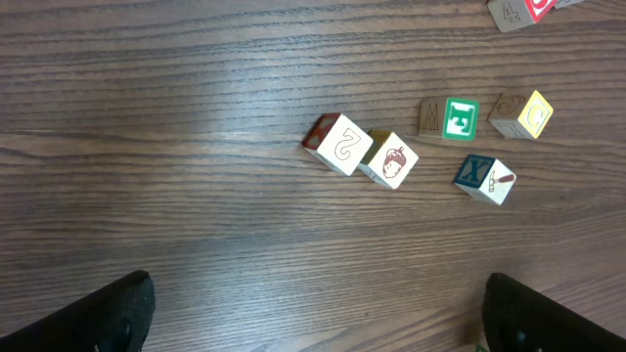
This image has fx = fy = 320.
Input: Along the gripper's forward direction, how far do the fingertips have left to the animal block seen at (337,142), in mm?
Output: 123 mm along the approach axis.
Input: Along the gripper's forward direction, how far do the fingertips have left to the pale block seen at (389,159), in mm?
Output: 133 mm along the approach axis.
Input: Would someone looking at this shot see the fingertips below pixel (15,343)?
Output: No.
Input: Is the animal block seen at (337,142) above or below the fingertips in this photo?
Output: In the photo, the animal block seen at (337,142) is above the fingertips.
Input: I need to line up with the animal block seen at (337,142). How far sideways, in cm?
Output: 1.6 cm to the right or so.
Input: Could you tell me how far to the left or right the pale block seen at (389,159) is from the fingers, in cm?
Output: Estimate: 5.3 cm to the right.
